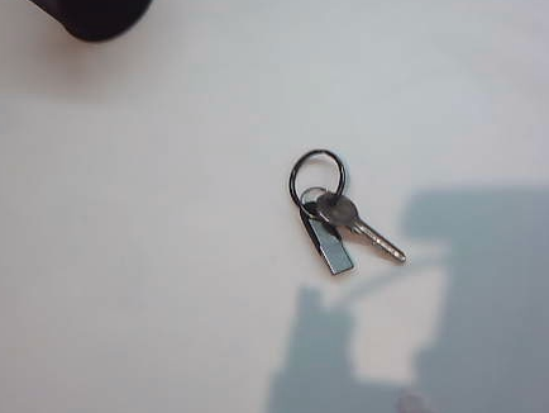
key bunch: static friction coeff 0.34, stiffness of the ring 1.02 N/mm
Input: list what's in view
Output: key, small metal tag or USB stick, key ring, dark object at top left, pale surface
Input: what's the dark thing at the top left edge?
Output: unclear, a black rounded object partly cut off
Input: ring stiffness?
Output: 1.02 N/mm
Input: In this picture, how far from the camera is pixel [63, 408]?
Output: 35cm
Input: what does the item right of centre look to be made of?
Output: mostly metal
